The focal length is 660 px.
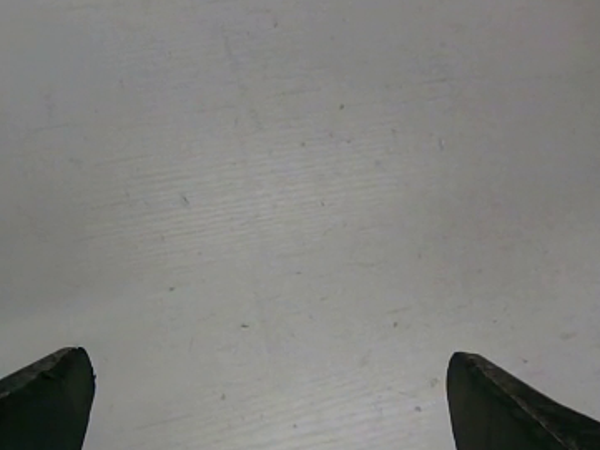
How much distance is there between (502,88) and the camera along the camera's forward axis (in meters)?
0.441

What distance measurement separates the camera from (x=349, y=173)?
40.8cm

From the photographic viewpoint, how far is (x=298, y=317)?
0.390 m

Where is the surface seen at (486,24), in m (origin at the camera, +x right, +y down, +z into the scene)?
(0.122, -0.131, 0.443)

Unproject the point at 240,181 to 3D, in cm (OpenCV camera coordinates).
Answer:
(-3.5, -2.5, 39.0)

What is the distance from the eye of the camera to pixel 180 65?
389mm

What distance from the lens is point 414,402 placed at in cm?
40.3

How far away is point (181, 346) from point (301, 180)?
0.400 feet

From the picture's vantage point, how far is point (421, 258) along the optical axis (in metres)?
0.414

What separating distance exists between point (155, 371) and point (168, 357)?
11 millimetres

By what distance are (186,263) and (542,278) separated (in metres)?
0.234

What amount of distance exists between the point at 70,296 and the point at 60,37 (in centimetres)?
14.5

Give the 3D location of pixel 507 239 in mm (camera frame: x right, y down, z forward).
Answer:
(136, 10, 431)

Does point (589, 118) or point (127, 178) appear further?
point (589, 118)

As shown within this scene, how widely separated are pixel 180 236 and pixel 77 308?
0.230ft

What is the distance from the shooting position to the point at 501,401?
110mm

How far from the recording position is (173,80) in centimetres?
38.7

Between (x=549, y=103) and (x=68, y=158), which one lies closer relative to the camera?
(x=68, y=158)

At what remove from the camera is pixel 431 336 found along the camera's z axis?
41.0 centimetres

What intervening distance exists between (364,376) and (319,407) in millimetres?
34
